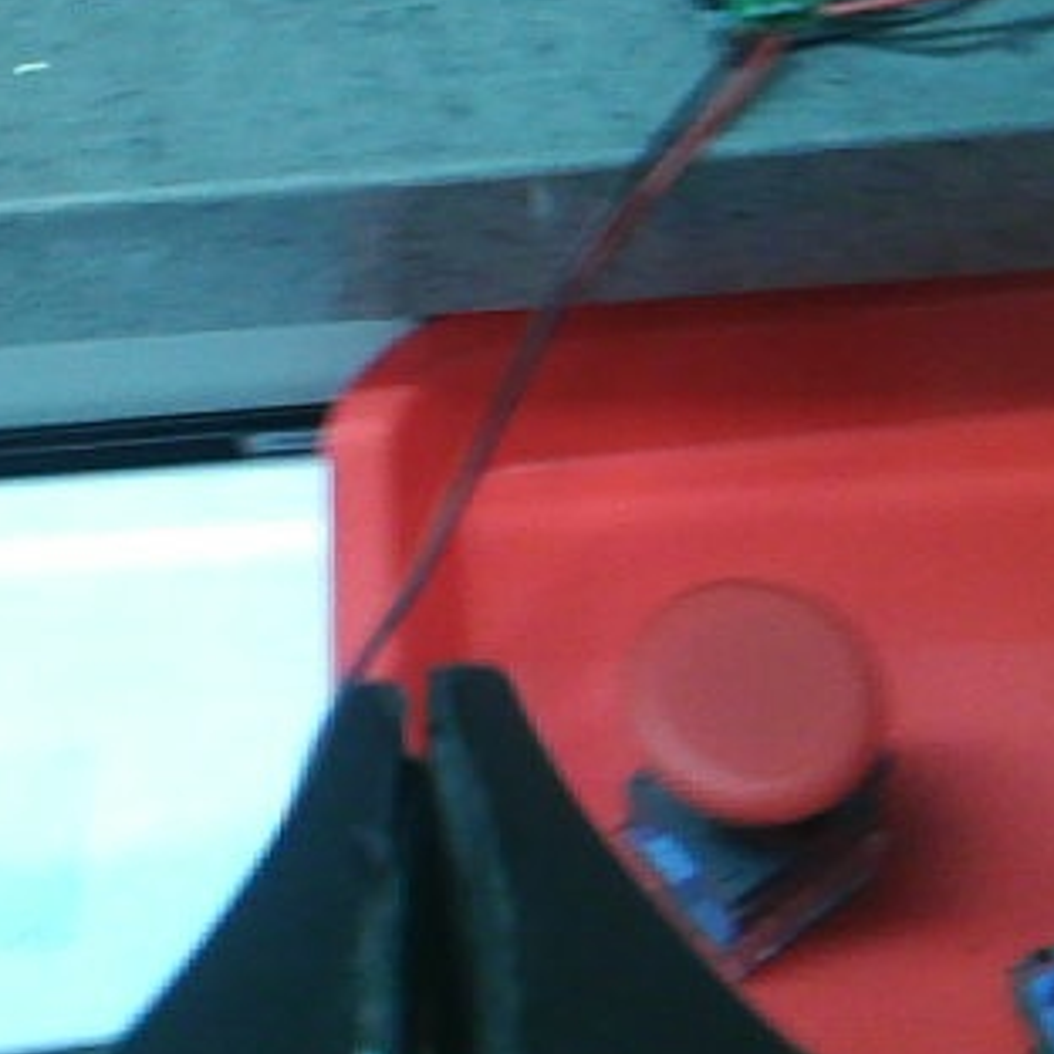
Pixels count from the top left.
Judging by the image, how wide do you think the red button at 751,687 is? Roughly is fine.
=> 4 centimetres
